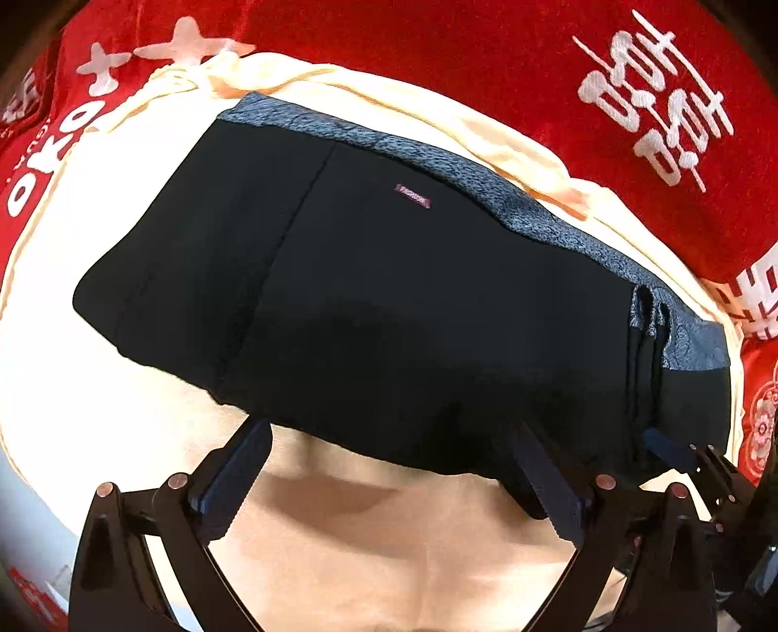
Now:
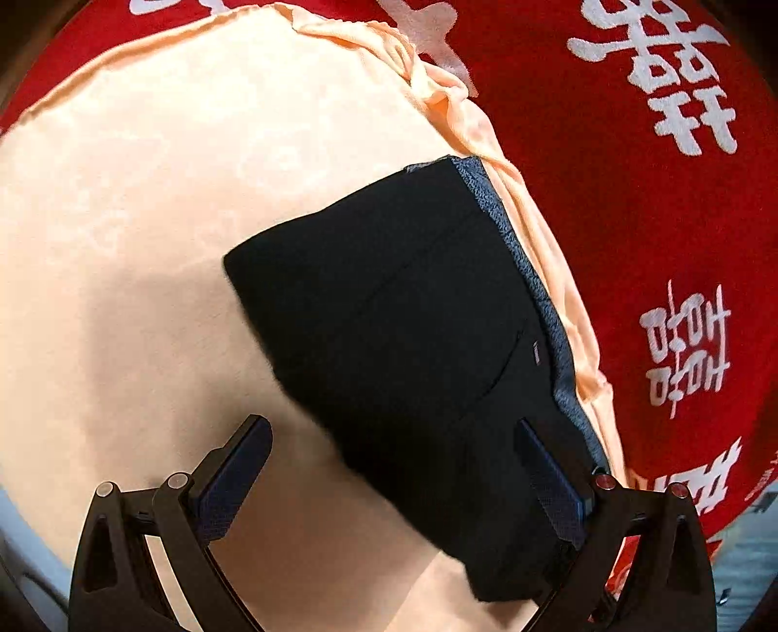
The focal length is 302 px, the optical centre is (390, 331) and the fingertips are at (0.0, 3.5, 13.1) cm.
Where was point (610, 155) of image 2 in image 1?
out of view
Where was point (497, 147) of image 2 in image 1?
[295, 64]
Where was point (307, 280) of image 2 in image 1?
[158, 273]
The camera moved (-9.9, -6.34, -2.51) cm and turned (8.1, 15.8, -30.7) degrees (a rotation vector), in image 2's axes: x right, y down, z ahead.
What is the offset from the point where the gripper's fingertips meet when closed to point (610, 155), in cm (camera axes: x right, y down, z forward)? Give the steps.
Match in image 1: out of view, so can't triangulate
Depth ≈ 16.9 cm
Right of the camera ≈ 18.3 cm
Down from the camera ≈ -14.7 cm
Offset = (right, down, depth) − fingertips = (18.3, -14.7, 16.9) − (0.0, 3.5, 13.1) = (18.3, -18.2, 3.8) cm
Would the fingertips close on that exact spot? no
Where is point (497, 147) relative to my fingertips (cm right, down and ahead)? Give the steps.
Match in image 1: (295, 64)
Lens distortion: large, but it mostly cancels out here
Without the rotation = (295, 64) rotated by (-8.1, -15.8, 30.7) degrees = (354, 88)
Shift in x = 354 − 497 = -143 px
Pixels from centre = 354 − 390 = -36 px
Depth = (focal length × move right − pixels from centre × move ahead) ÷ shift = (302 × (-9.9) − (-36) × (-2.51)) ÷ (-143) = (-2989.8 − 90.36) ÷ (-143) = -3080.16 ÷ (-143) = 21.5 cm
Right of the camera ≈ 9.2 cm
Down from the camera ≈ -16.0 cm
Offset = (right, down, depth) − fingertips = (9.2, -16.0, 21.5) − (0.0, 3.5, 13.1) = (9.2, -19.5, 8.4) cm
Would the fingertips close on that exact spot? no
